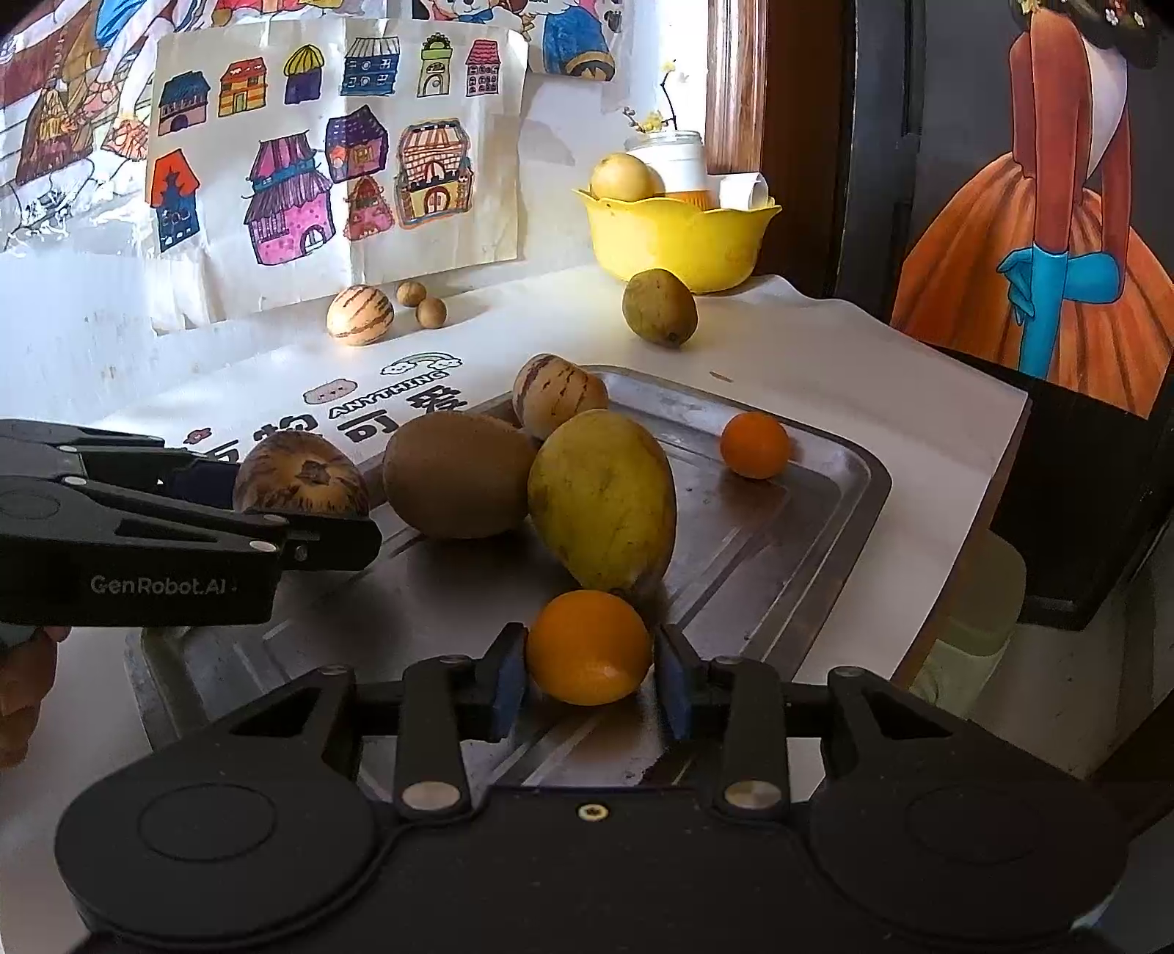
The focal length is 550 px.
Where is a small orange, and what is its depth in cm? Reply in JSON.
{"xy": [588, 647], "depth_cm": 12.8}
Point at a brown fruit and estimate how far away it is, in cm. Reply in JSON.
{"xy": [295, 472], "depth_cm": 16.5}
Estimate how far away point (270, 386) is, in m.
0.34
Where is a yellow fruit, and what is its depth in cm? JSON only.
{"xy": [601, 492], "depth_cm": 17.0}
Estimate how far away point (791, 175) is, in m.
0.55
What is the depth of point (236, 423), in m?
0.30
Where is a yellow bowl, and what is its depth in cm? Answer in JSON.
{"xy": [711, 249], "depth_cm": 44.8}
